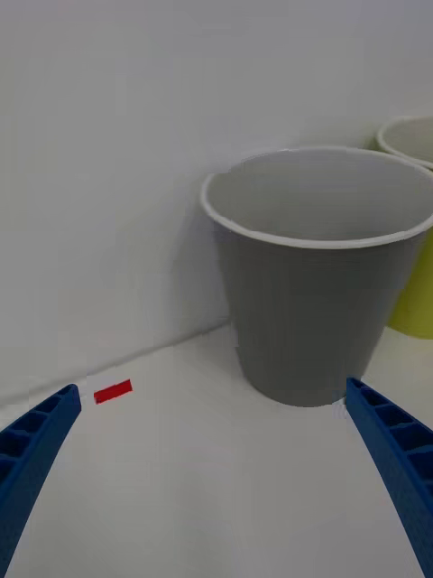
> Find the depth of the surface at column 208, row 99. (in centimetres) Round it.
It's roughly 33 centimetres from the lens.
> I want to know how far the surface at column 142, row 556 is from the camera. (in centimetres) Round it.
I'd say 30 centimetres.
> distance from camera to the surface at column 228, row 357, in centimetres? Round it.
Somewhere near 47 centimetres.
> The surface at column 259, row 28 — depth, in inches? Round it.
13 inches or so.
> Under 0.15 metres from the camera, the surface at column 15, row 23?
no
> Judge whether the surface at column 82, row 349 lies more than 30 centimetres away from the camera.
yes
